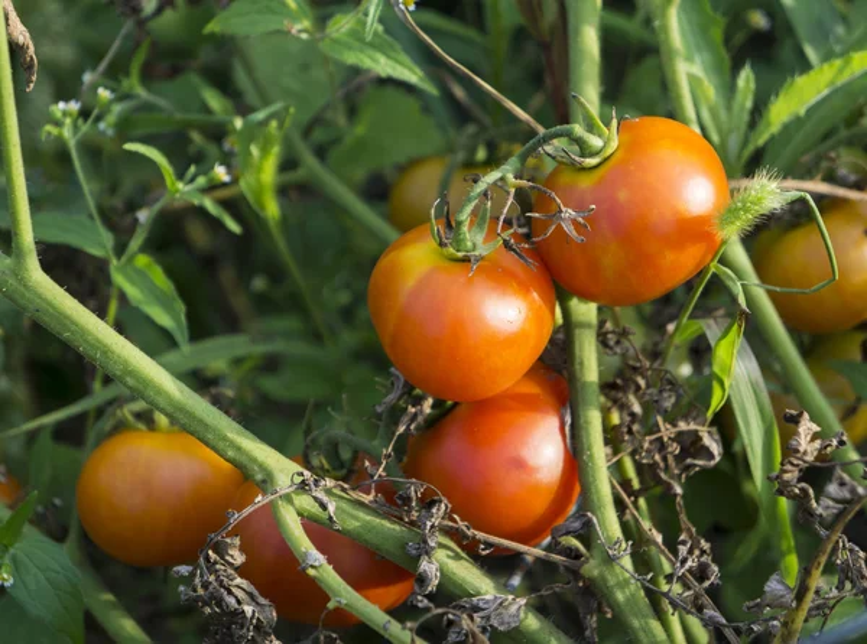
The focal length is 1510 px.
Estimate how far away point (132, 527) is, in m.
0.57
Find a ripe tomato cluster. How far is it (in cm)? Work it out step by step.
Location: (516, 316)
Edge pixels: (421, 477), (668, 122)
Apparent span = sqrt((668 - 421)^2 + (477 - 122)^2) = 432 px
Real span ≈ 14.6 cm
Depth = focal length * real span / apparent span = 1510 * 14.6 / 432 = 51.0 cm
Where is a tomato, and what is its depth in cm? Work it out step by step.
Location: (637, 215)
Edge pixels: (564, 286), (710, 145)
Apparent span = sqrt((710 - 564)^2 + (286 - 145)^2) = 203 px
Real span ≈ 6.8 cm
Depth = focal length * real span / apparent span = 1510 * 6.8 / 203 = 50.6 cm
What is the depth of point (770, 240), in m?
0.62
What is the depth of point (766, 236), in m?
0.63
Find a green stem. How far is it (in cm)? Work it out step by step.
Location: (789, 355)
Edge pixels: (729, 243), (856, 477)
Apparent span = sqrt((856 - 729)^2 + (477 - 243)^2) = 266 px
Real span ≈ 10.5 cm
Depth = focal length * real span / apparent span = 1510 * 10.5 / 266 = 59.6 cm
